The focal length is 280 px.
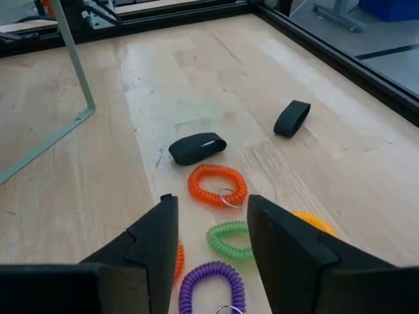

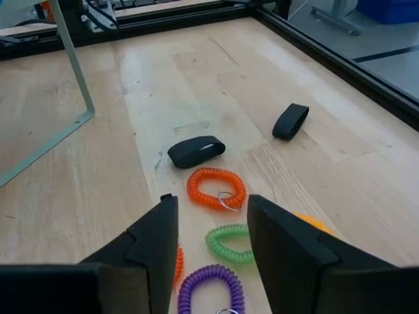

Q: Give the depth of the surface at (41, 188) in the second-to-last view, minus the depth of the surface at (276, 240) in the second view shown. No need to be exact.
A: 19 centimetres
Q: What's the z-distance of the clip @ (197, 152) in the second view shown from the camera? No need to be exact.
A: ~29 centimetres
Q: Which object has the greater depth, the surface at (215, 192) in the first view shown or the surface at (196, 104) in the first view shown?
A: the surface at (196, 104) in the first view shown
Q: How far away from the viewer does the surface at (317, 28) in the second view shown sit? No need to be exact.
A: ~276 centimetres
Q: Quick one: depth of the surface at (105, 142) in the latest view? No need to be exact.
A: ~32 centimetres
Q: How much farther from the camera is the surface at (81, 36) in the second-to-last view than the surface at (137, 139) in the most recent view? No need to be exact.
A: 19 centimetres
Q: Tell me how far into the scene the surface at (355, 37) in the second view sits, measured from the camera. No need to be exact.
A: ~261 centimetres
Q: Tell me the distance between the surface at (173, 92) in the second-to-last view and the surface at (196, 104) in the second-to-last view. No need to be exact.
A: ~5 centimetres
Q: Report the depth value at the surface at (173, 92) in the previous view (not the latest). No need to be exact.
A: ~39 centimetres
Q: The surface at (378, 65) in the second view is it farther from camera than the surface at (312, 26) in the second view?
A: no
